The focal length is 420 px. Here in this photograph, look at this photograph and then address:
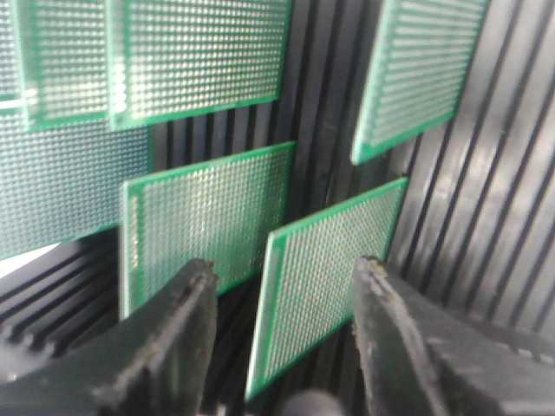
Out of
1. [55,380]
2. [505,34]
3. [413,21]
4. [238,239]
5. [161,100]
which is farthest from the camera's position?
[238,239]

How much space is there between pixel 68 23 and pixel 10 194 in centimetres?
7.1

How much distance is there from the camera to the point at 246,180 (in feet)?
0.523

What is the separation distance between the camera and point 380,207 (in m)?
0.160

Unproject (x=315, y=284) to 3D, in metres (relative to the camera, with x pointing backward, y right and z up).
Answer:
(-0.142, 0.012, -0.032)

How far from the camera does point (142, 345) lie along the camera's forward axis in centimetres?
7.5

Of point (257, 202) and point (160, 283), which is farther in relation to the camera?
point (257, 202)

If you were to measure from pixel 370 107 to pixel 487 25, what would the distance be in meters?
0.079

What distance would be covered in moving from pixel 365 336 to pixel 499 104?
9.5 centimetres

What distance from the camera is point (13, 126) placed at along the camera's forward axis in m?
0.147

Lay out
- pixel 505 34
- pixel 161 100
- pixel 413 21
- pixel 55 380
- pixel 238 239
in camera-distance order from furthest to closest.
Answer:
pixel 238 239, pixel 505 34, pixel 161 100, pixel 413 21, pixel 55 380

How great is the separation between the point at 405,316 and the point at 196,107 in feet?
0.280

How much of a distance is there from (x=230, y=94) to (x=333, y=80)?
4.2 cm

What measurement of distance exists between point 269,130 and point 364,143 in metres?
0.083

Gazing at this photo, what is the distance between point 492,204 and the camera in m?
0.162

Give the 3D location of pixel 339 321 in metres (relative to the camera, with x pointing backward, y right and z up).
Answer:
(-0.170, 0.024, -0.053)

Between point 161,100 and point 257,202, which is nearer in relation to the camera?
point 161,100

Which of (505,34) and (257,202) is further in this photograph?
(257,202)

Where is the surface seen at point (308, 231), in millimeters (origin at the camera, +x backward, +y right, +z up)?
(-125, 9, -13)

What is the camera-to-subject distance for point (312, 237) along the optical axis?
0.129m

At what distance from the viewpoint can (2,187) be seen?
0.151 meters

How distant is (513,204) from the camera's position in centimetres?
16.0

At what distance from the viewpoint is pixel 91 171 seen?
0.175m
